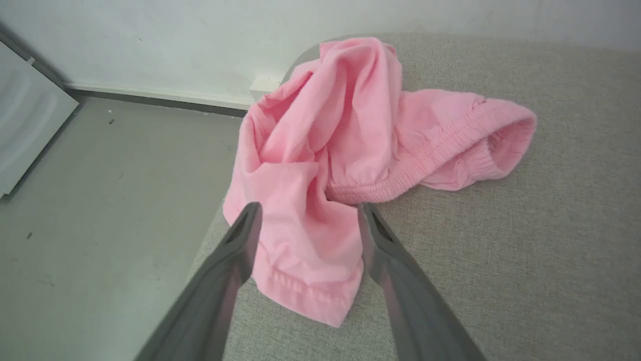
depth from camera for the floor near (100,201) 791 millimeters
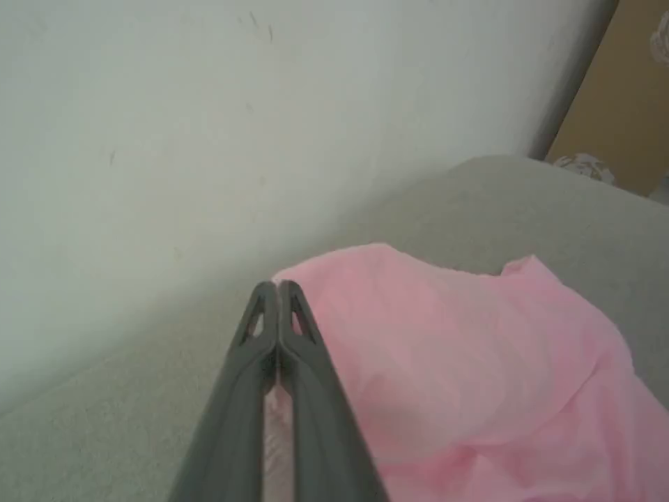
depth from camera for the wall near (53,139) 237 millimeters
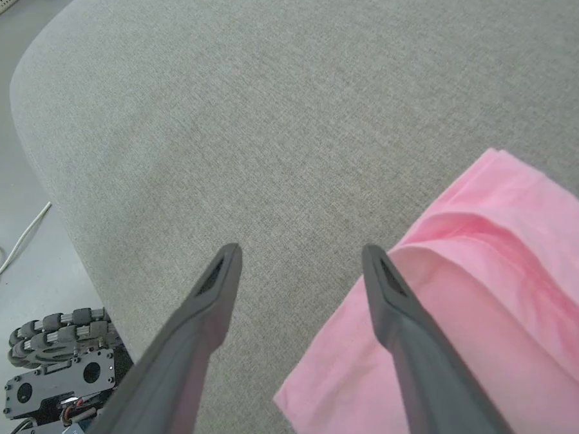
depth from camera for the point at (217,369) 160 millimeters
